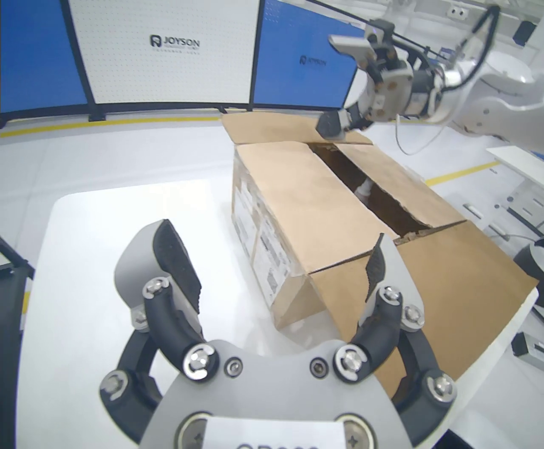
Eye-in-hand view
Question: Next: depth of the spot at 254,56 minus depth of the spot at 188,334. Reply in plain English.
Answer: The additional distance from the camera to the spot at 254,56, beyond the spot at 188,334, is 1.90 meters.

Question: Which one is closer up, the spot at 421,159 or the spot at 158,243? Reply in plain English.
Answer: When the spot at 421,159 and the spot at 158,243 are compared by distance to the camera, the closer is the spot at 158,243.

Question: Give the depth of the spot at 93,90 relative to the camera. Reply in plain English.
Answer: The range from the camera to the spot at 93,90 is 1.59 meters.

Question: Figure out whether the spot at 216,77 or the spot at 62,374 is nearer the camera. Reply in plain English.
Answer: From the camera's viewpoint, the closer of the spot at 62,374 and the spot at 216,77 is the spot at 62,374.

